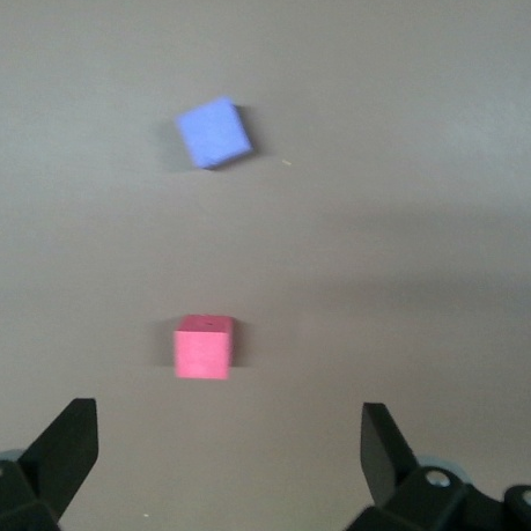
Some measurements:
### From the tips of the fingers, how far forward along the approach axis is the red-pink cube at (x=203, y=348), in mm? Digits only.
357

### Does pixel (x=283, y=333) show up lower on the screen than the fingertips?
no

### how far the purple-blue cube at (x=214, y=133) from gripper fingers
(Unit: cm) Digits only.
37.3

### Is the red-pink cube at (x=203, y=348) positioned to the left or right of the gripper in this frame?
left

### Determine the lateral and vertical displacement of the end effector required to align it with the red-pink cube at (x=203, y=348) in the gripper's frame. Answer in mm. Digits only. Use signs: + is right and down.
(-55, 75)

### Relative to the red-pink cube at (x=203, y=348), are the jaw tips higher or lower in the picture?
lower

